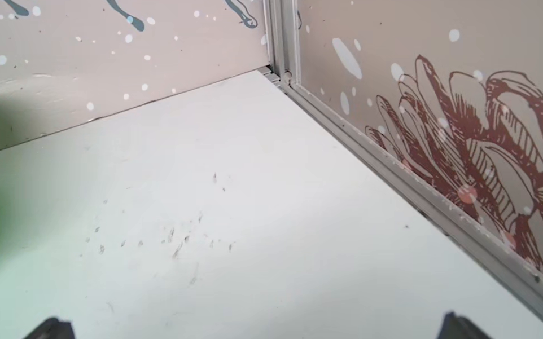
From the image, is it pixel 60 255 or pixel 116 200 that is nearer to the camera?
pixel 60 255

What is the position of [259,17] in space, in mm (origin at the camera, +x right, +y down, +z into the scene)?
(-19, -232, 594)

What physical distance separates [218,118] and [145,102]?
0.513ft

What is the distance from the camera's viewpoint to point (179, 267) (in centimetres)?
31.1

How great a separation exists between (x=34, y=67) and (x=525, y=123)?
1.810 ft

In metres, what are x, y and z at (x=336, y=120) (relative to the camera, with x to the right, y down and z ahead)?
(0.091, -0.067, 0.538)

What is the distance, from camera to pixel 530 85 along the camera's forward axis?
287 mm

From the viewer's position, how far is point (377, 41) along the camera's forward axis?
41.7cm

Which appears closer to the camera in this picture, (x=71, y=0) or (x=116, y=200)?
(x=116, y=200)

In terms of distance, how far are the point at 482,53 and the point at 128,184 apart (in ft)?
1.134

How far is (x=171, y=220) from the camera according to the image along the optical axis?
1.145 feet

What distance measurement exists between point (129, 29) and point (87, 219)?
28.0cm

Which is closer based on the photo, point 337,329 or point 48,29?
point 337,329

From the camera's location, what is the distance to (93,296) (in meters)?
0.296

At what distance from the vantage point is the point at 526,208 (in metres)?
0.333

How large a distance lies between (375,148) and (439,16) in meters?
0.182

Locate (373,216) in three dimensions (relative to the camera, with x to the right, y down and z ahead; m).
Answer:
(0.086, 0.035, 0.336)

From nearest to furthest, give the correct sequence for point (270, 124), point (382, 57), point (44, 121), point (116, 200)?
1. point (116, 200)
2. point (382, 57)
3. point (270, 124)
4. point (44, 121)

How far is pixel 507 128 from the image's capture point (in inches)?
12.57

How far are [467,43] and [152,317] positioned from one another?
12.62 inches

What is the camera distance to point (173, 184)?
0.386m

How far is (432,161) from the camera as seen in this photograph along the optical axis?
41.0cm

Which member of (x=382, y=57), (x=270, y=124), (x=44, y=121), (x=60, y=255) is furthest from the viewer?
(x=44, y=121)
